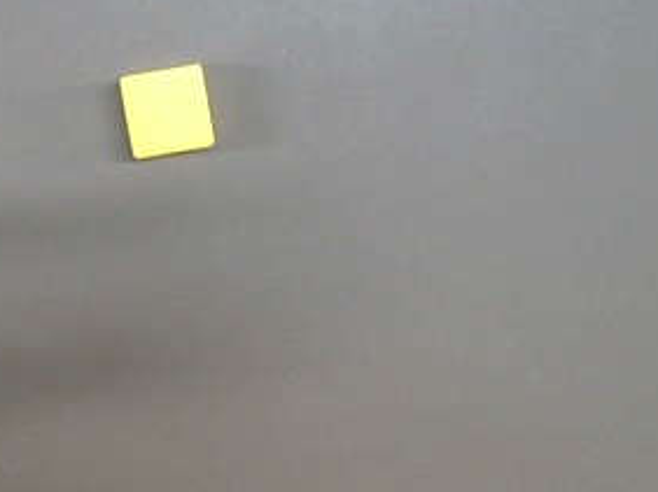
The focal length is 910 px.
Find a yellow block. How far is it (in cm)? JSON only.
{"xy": [169, 120], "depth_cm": 54.0}
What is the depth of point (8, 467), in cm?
63.6
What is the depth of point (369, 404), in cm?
62.8
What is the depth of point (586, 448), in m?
0.635
